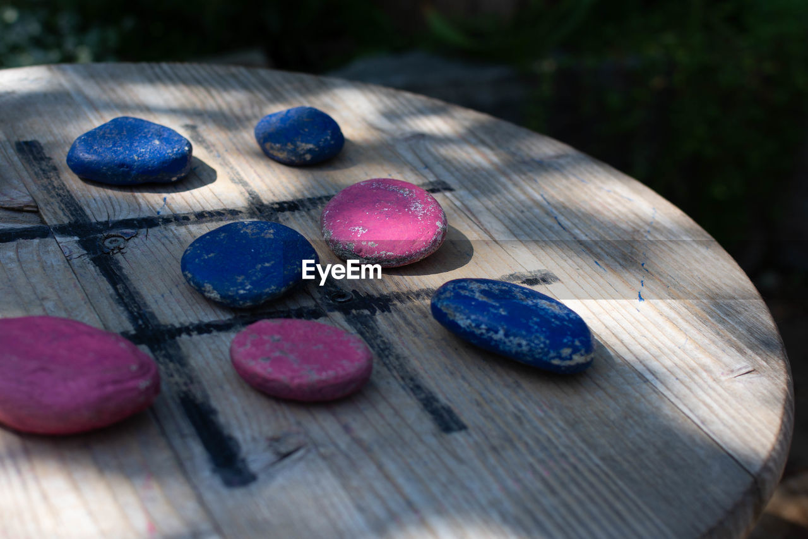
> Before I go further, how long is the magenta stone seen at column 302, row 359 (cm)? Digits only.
7.2
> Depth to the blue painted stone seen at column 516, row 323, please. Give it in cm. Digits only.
59.3
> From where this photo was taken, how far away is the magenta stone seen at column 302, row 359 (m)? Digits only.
0.561
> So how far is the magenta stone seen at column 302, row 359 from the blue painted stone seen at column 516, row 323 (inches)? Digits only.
4.6
